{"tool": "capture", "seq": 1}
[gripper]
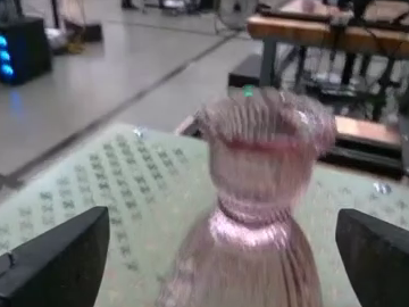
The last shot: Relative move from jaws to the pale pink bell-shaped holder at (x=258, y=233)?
1.1 centimetres right, 0.4 centimetres down and 0.7 centimetres forward
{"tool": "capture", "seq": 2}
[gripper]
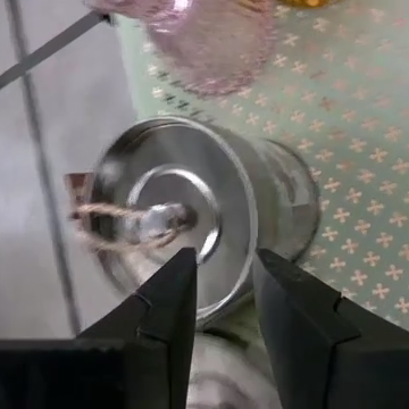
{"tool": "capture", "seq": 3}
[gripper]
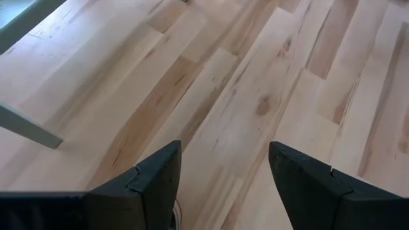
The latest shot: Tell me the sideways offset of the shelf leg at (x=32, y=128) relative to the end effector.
19.1 centimetres left
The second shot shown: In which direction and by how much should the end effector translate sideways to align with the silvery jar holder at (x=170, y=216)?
1.9 centimetres left
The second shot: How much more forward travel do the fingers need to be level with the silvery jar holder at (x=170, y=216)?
Approx. 2.3 centimetres
